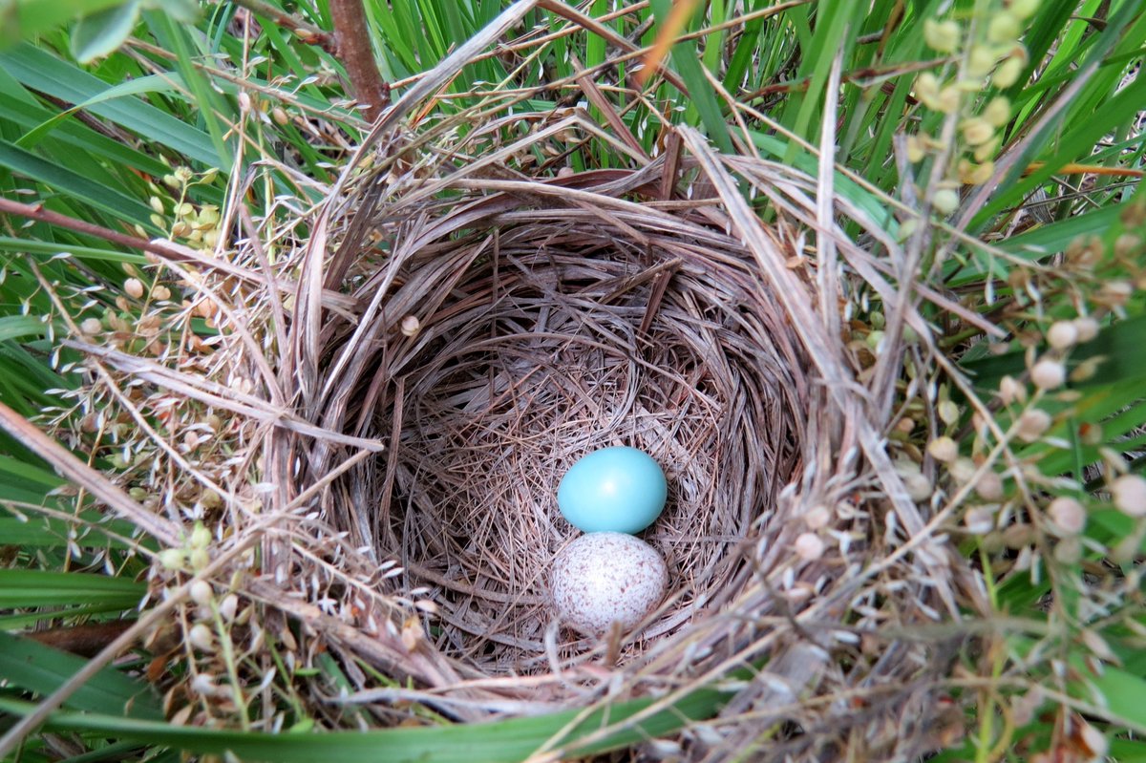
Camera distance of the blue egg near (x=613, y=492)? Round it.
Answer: Approx. 15 cm
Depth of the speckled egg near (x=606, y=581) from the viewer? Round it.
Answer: Approx. 14 cm
